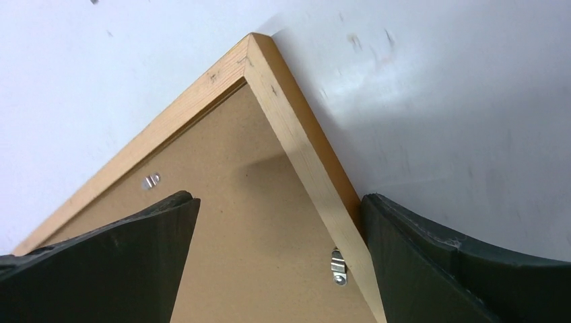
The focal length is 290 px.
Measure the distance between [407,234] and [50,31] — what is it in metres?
0.303

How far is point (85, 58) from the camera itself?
0.226m

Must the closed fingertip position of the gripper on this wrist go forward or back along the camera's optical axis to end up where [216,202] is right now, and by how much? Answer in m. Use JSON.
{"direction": "forward", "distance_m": 0.048}

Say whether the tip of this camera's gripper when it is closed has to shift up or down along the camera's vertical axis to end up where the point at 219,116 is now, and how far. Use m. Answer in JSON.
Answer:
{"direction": "up", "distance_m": 0.045}

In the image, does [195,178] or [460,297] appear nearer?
[460,297]

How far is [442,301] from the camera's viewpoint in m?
0.075

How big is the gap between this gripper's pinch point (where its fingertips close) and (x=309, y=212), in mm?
26

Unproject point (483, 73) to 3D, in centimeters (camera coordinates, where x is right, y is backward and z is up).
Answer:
(7.9, -11.4, 3.5)

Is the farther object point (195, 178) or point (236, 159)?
point (195, 178)

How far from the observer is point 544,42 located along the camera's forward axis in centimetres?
10.3

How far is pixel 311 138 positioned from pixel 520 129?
0.084m

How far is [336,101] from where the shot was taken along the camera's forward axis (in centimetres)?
14.4

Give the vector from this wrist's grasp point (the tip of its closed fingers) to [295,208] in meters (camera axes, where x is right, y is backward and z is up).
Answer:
(0.010, -0.020, -0.009)

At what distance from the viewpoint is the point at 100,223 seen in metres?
0.267

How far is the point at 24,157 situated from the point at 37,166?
2.6 cm

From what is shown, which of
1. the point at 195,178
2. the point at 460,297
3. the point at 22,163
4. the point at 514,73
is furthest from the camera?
the point at 22,163

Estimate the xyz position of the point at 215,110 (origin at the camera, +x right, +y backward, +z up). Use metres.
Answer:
(-0.041, -0.176, 0.030)

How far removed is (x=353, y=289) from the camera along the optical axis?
16.1 cm

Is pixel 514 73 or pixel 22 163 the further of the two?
pixel 22 163

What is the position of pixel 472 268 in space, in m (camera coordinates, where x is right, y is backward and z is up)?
(0.041, -0.063, -0.024)

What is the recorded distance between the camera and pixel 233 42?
0.531 feet

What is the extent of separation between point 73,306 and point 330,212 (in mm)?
105

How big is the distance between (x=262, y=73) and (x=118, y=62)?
0.132 meters

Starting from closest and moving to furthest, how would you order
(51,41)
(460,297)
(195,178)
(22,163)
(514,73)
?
(460,297)
(514,73)
(195,178)
(51,41)
(22,163)

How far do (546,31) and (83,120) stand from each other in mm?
302

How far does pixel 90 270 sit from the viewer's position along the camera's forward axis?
0.069 meters

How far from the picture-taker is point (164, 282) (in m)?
0.111
